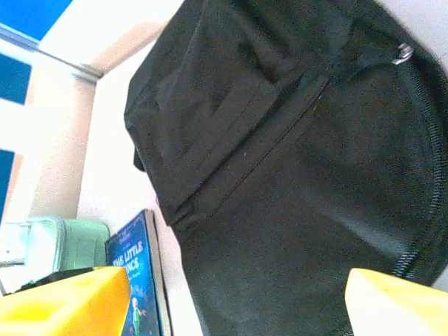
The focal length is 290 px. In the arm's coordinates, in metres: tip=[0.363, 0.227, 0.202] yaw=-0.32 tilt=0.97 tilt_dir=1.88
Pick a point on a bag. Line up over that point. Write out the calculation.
Bag: pixel (292, 125)
Going straight down, the gripper lands at: (358, 271)
Gap right in the image ≈ -0.054 m
Gap up in the image ≈ 0.122 m
Image right, in the arm's axes = (cos(yaw), sin(yaw)) = (cos(-0.32), sin(-0.32)) = (0.949, -0.315)
Image up, in the arm's axes = (-sin(yaw), cos(yaw)) = (0.315, 0.949)
Move = gap right × image right + gap up × image up = -0.054 × (0.949, -0.315) + 0.122 × (0.315, 0.949) = (-0.013, 0.133) m
Target = tip + move = (0.363, 0.227) + (-0.013, 0.133) = (0.350, 0.360) m
Length of the move = √((-0.013)² + 0.133²) = 0.134 m
Lined up to begin with (within 0.02 m)? 0.134 ≥ 0.02, so no
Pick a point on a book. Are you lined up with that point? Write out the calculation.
Book: pixel (132, 248)
Going straight down, the gripper lands at: (358, 271)
Gap right in the image ≈ -0.365 m
Gap up in the image ≈ 0.019 m
Image right, in the arm's axes = (cos(yaw), sin(yaw)) = (cos(-0.32), sin(-0.32)) = (0.949, -0.315)
Image up, in the arm's axes = (-sin(yaw), cos(yaw)) = (0.315, 0.949)
Move = gap right × image right + gap up × image up = -0.365 × (0.949, -0.315) + 0.019 × (0.315, 0.949) = (-0.340, 0.133) m
Target = tip + move = (0.363, 0.227) + (-0.340, 0.133) = (0.023, 0.360) m
Length of the move = √((-0.340)² + 0.133²) = 0.365 m
Lined up (within 0.02 m)? 0.365 ≥ 0.02, so no
